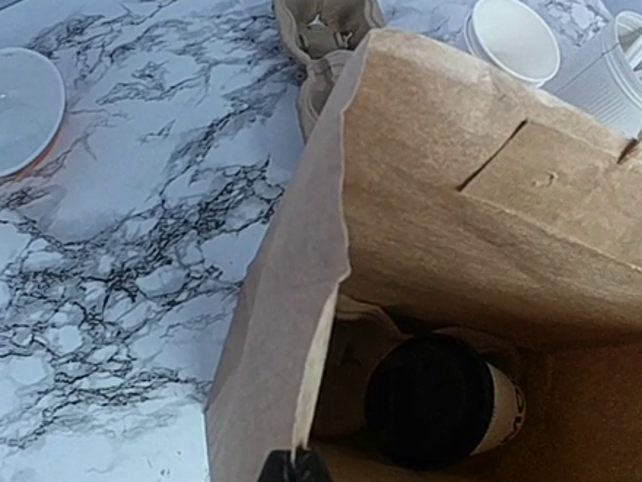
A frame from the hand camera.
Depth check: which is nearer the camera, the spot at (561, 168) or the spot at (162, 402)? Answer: The spot at (561, 168), it seems.
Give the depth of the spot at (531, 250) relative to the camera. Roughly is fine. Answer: Its depth is about 20 cm.
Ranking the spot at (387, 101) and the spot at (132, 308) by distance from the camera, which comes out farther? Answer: The spot at (132, 308), it's more distant.
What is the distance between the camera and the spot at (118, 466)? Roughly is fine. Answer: About 34 cm.
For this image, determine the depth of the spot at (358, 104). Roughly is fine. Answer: The depth is 13 cm.
